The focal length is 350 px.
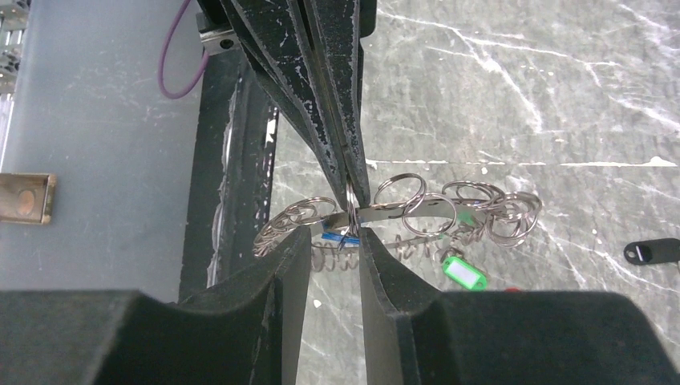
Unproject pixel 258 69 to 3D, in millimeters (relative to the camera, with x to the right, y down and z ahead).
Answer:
(-40, -55, 157)

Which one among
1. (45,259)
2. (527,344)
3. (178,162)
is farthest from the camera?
(45,259)

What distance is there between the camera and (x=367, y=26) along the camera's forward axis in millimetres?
160

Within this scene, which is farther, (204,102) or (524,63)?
(204,102)

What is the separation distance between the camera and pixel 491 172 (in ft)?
1.249

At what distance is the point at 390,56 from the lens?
1.408 ft

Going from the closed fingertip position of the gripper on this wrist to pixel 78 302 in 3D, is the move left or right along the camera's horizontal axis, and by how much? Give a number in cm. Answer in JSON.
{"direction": "left", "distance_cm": 2.0}

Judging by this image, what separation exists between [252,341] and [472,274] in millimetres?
351

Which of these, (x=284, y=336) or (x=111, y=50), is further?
(x=111, y=50)

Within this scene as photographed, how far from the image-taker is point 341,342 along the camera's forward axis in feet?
1.308

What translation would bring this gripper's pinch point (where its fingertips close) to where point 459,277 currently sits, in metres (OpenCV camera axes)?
(0.128, 0.075, 0.224)

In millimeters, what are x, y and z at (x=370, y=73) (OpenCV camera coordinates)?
(31, -146, 433)

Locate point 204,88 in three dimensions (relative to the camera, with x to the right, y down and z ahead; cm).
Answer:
(-20.1, -14.4, 49.0)

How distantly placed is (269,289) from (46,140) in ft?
2.221

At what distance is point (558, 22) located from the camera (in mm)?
383

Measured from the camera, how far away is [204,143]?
1.566ft

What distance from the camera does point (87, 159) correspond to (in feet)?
1.741

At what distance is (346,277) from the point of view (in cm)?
40.7

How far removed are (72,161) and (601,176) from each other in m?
0.715

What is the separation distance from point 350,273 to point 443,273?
0.104 meters

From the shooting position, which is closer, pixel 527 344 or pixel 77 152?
pixel 527 344

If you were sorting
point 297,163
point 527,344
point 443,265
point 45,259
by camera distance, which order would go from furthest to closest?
point 45,259, point 297,163, point 443,265, point 527,344

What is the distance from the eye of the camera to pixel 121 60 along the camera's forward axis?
539mm

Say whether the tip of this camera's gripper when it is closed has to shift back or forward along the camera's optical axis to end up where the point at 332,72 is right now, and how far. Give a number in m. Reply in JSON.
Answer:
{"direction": "back", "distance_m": 0.038}

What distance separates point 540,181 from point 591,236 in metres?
0.072

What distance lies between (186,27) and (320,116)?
50.7 centimetres

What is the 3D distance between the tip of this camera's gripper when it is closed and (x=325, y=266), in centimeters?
27.6
